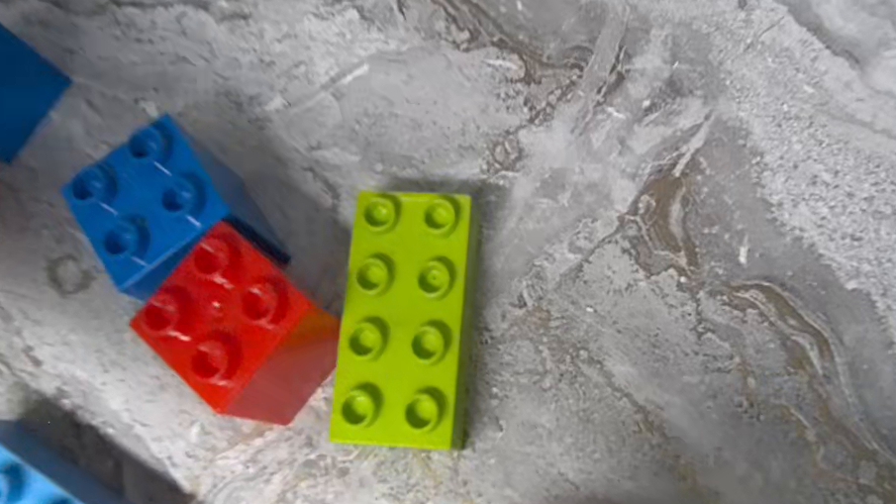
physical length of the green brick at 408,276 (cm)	6
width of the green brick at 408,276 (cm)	3
